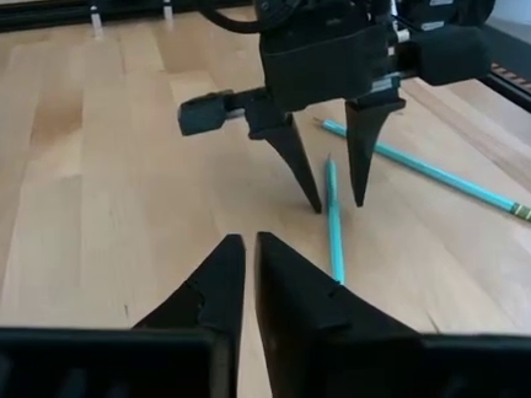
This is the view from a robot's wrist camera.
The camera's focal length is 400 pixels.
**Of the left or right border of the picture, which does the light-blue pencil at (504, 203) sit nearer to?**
right

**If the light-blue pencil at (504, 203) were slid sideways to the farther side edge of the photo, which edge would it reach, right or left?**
left

